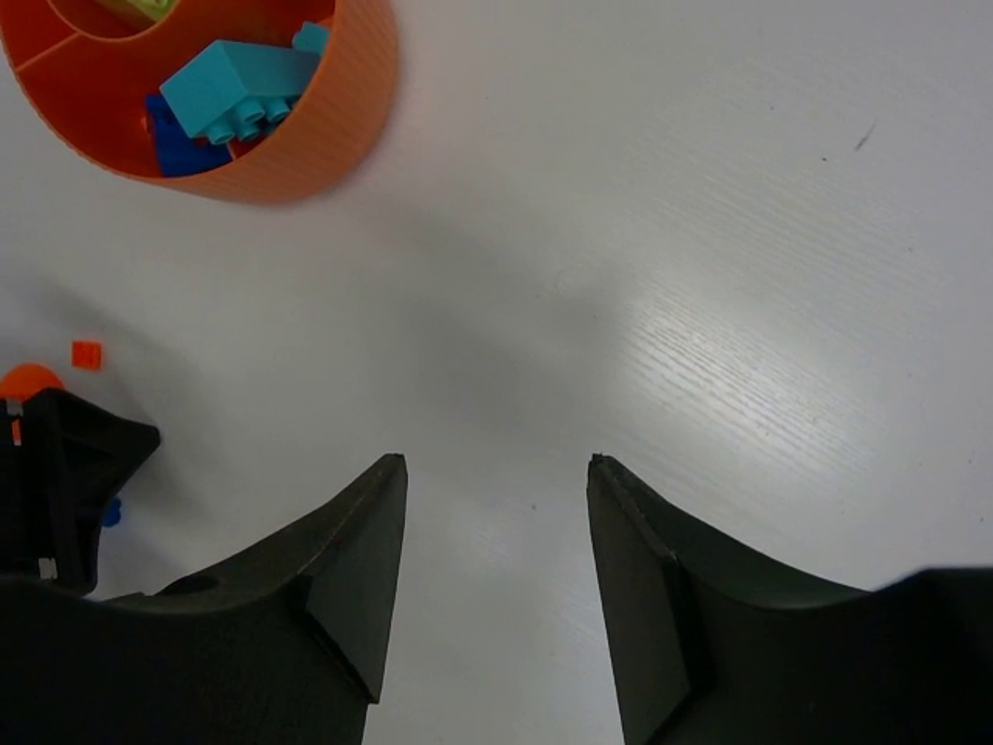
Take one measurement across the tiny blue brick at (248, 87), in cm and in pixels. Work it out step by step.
Actual size ≈ 3.3 cm
Edges: (218, 41), (271, 123)
Size in pixels = √((271 - 218)² + (123 - 41)²) = 98 px
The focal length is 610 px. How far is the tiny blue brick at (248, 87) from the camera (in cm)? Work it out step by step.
Depth = focal length · actual size / size in pixels = 610 · 3.3 / 98 = 20.5 cm
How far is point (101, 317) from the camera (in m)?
0.359
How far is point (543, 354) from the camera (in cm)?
32.4
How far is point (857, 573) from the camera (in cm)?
31.5
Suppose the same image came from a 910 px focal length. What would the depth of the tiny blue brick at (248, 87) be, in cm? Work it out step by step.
Depth = focal length · actual size / size in pixels = 910 · 3.3 / 98 = 30.6 cm
